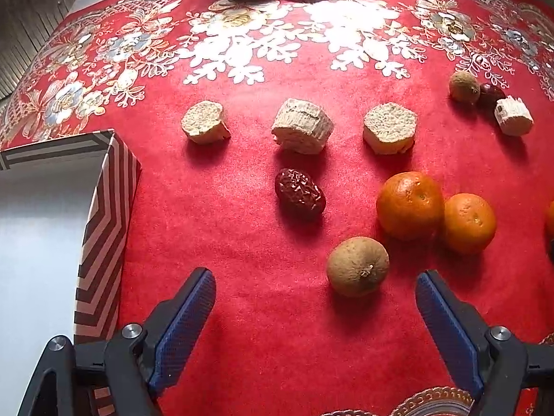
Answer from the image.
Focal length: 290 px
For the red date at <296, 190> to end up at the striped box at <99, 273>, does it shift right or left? left
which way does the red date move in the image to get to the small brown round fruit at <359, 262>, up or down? down
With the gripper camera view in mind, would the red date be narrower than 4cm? yes
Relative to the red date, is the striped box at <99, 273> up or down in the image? down
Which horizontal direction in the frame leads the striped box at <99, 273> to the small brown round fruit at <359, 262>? right
